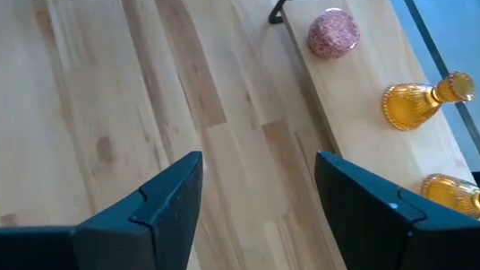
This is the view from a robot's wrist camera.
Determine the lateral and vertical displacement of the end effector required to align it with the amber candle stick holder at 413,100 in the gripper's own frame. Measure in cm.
Right: 22.7 cm, down: 6.3 cm
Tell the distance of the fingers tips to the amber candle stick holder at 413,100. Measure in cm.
Around 36.0 cm
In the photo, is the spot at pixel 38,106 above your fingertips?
Yes
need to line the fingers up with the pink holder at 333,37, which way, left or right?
Right
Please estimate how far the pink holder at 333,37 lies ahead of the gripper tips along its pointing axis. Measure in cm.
Around 28.1 cm
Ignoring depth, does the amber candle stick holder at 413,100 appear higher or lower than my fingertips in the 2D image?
Higher
